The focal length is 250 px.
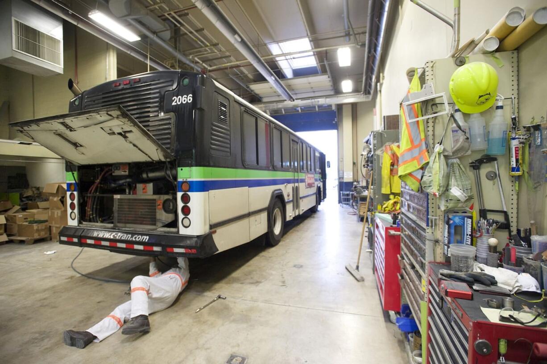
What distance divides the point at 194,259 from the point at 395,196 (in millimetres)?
3615

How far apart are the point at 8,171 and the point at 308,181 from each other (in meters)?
8.69

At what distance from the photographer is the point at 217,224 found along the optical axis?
10.3ft

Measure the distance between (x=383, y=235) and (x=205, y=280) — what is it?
8.05 ft

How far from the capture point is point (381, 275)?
2.74 metres

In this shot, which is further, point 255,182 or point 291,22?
point 291,22

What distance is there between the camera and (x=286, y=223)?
25.7 ft

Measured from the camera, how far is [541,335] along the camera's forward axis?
0.93 meters

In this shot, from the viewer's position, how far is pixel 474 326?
98 cm

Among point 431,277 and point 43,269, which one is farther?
point 43,269

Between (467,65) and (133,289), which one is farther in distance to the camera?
(133,289)

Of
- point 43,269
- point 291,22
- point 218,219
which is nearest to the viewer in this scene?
point 218,219

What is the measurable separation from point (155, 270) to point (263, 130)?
114 inches

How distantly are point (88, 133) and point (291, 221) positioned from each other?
635 cm

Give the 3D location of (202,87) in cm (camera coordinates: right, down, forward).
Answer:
(-82, -109, 290)

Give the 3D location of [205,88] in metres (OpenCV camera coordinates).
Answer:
(-0.79, -1.08, 2.94)

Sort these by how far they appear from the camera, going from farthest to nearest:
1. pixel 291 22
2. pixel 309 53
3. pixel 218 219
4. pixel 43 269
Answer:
pixel 309 53 > pixel 291 22 > pixel 43 269 > pixel 218 219

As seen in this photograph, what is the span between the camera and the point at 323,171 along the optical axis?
1101 centimetres

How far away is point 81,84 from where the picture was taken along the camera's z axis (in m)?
7.20

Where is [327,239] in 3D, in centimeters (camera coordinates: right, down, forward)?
(123, 132, 578)

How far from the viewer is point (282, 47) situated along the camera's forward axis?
26.1ft

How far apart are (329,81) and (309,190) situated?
4.72 m

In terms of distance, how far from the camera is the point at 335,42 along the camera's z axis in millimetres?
7965
